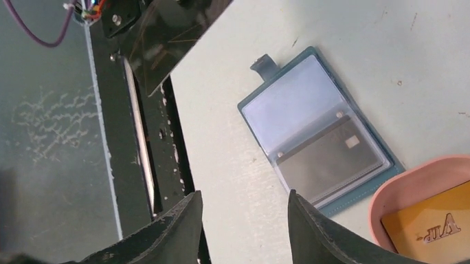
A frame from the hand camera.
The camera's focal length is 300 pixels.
The gripper tips — how far from the holder @ (297, 103) in mm? A rough figure will do. -> 181 mm
To get my fingers lined up with the orange-yellow card @ (453, 220), which way and how far do I move sideways in mm? A rough figure will do. -> 169 mm right
Tell me the gap between the fingertips and the tray @ (428, 180). (in mm) A rough figure will do. -> 174 mm
